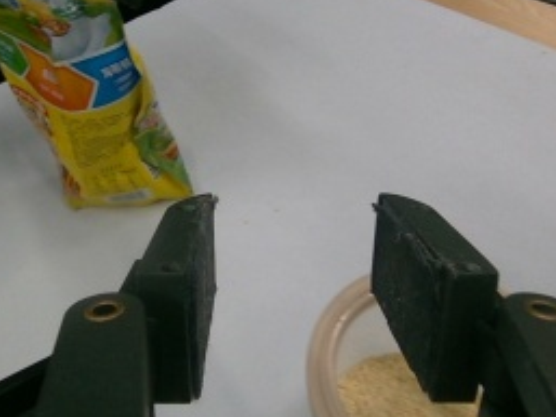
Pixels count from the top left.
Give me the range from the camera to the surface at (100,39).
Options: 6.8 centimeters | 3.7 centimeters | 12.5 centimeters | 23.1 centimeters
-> 23.1 centimeters
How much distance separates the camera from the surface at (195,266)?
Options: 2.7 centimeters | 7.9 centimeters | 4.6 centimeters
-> 7.9 centimeters
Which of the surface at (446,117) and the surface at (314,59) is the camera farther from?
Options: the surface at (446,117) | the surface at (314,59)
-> the surface at (314,59)
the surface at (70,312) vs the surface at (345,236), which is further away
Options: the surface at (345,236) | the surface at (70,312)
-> the surface at (345,236)
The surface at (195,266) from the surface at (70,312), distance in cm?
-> 2.1 centimeters
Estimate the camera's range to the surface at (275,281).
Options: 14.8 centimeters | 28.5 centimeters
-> 28.5 centimeters
